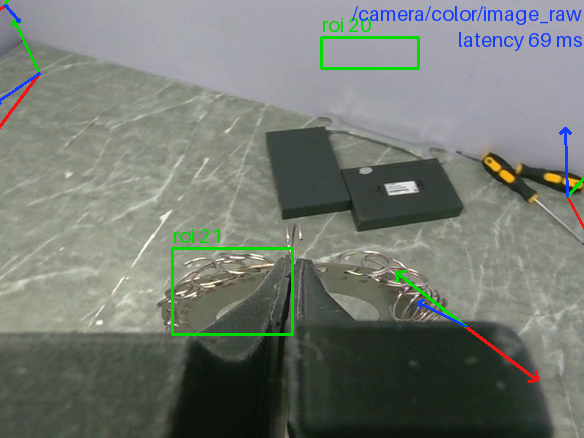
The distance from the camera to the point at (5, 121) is 68.3 centimeters.
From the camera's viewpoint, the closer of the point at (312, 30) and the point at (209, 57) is the point at (312, 30).
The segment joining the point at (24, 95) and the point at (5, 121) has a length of 7.2 centimeters.
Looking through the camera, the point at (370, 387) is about 3.0 centimeters away.
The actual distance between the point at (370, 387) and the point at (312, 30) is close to 63.9 centimeters.
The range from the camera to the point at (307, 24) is 59.1 centimeters.
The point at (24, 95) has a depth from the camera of 72.6 centimeters.
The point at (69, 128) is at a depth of 67.6 centimeters.
